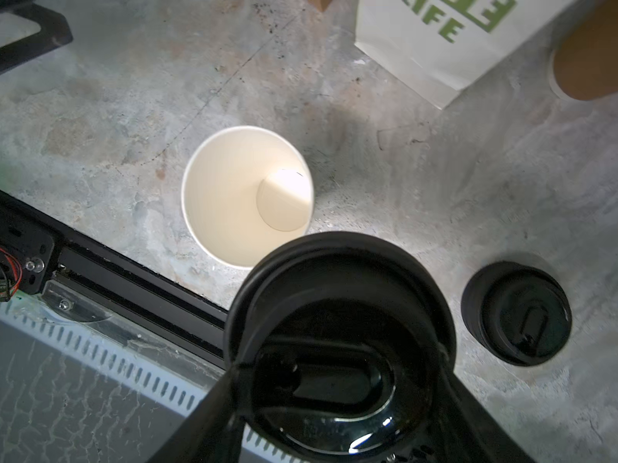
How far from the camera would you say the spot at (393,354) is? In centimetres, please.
~8.2 centimetres
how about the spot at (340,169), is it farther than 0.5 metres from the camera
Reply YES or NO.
NO
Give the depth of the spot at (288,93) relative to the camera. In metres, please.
~0.273 metres
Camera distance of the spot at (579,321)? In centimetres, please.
~24.9 centimetres
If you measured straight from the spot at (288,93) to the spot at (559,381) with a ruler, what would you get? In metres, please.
~0.411 metres
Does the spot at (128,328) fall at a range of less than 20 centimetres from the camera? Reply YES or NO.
NO
